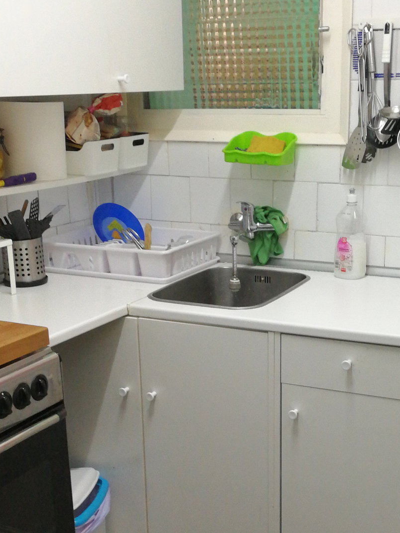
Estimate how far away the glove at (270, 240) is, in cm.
262.0
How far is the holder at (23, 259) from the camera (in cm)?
245.3
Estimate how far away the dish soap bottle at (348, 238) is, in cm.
250.4
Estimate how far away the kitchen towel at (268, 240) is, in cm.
262.0
